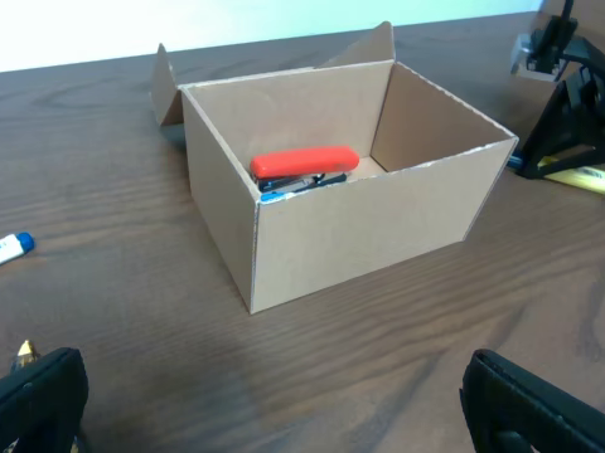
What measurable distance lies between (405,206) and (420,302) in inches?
2.92

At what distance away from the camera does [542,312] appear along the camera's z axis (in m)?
0.30

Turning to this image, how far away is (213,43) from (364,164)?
0.35 meters

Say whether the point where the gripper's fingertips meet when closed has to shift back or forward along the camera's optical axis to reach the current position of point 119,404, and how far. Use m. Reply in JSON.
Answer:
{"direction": "forward", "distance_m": 0.122}

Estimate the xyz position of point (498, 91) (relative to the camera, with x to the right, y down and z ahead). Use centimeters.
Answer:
(27.0, -18.8, 58.6)

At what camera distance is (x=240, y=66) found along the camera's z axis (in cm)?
56.0

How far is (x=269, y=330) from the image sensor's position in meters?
0.26

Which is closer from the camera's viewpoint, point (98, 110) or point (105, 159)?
point (105, 159)

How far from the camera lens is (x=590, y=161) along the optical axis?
15.08 inches

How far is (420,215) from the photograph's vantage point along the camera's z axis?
0.29 meters

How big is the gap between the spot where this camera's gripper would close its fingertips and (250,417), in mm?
148

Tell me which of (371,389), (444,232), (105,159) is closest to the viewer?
(371,389)

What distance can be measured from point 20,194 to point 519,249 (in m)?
0.42

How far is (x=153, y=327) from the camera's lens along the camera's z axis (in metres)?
0.25

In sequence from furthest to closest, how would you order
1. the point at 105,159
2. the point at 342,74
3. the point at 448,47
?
1. the point at 448,47
2. the point at 105,159
3. the point at 342,74

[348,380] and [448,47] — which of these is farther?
[448,47]

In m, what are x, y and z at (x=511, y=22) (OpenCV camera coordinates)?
(0.416, -0.410, 0.847)

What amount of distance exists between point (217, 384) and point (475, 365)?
176mm

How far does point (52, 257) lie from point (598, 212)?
47.4 cm

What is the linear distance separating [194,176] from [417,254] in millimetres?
186

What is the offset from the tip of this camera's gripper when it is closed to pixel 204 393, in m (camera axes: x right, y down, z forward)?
(-0.047, 0.061, 0.133)

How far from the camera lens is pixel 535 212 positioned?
39.0 centimetres

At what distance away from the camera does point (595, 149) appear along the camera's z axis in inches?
14.69

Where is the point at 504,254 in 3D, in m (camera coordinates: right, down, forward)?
(0.163, 0.023, 0.344)

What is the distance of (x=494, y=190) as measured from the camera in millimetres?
408

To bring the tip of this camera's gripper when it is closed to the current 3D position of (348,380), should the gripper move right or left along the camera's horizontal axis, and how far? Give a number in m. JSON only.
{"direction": "right", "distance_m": 0.035}

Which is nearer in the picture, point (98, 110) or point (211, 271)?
point (211, 271)
